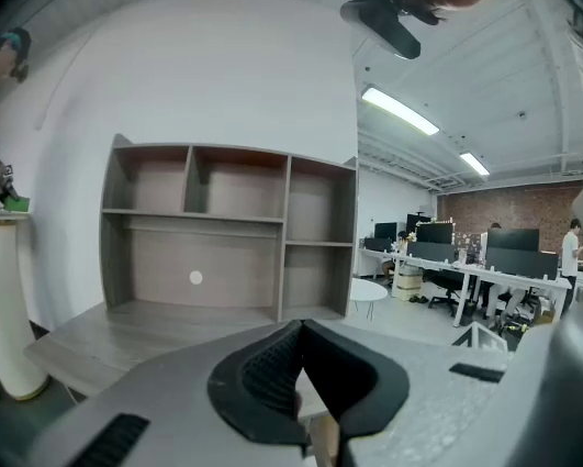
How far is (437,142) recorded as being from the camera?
2085 millimetres

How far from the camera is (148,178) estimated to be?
1.682 ft

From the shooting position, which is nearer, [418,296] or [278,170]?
[278,170]

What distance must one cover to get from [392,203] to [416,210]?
1038 mm

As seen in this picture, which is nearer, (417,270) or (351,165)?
(351,165)

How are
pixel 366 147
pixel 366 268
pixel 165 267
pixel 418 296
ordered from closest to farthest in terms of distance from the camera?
pixel 165 267, pixel 418 296, pixel 366 147, pixel 366 268

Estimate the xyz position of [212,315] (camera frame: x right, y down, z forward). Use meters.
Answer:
(-0.277, 0.284, 0.512)

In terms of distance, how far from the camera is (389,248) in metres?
2.843

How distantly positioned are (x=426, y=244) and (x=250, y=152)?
2.653 m

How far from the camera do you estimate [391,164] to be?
11.608 feet

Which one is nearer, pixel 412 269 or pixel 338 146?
pixel 338 146

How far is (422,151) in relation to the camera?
2.728 m

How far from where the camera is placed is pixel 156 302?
51.9cm

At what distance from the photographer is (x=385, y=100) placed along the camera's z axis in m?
1.329

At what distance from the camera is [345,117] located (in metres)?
0.700

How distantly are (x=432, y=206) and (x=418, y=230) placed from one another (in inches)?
134.33

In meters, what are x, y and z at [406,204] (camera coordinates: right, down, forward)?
(3.287, -0.841, 4.132)

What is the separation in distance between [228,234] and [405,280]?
9.630ft

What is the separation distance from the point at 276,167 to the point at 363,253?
11.975 feet

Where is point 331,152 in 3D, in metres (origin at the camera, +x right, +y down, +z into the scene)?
(0.173, -0.362, 0.685)

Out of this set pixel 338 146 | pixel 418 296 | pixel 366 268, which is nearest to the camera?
pixel 338 146

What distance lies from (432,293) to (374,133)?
3260 millimetres

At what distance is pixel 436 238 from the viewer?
75.89 inches
